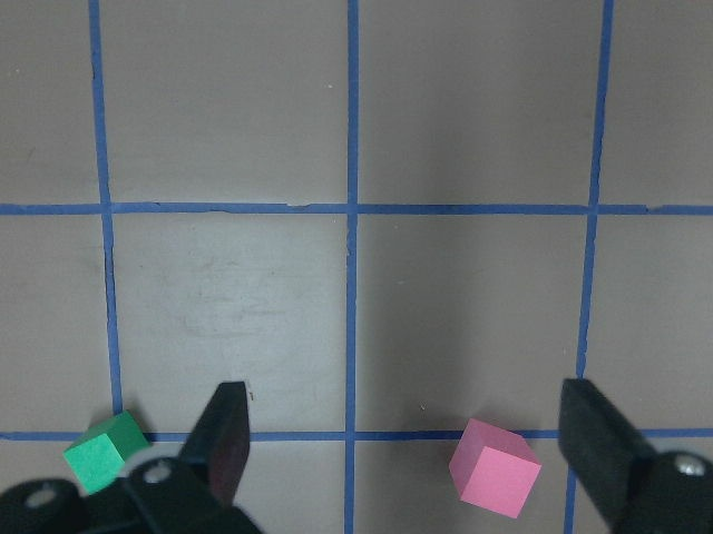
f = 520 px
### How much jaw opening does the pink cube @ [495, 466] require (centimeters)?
8.4 centimeters

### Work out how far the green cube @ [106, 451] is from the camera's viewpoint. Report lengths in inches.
19.2 inches

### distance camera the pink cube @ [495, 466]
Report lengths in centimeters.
48.7 centimeters

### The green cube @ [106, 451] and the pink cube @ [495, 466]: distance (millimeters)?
365 millimeters

